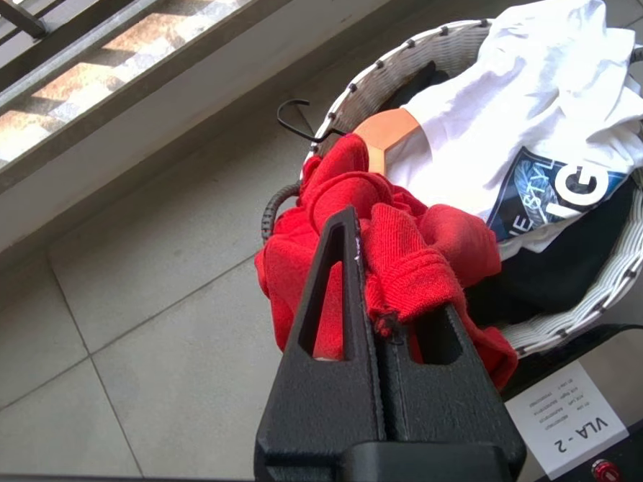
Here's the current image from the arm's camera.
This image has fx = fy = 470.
Of the surface at 638,26 and the surface at 583,428, the camera is closer to the surface at 583,428.
The distance from the camera to the surface at 160,131 comes out to 0.778 meters.
The surface at 597,169 appears at a camera distance of 0.443 meters.
Comparing the surface at 398,127 with the surface at 227,191, the object at greater depth is the surface at 227,191.
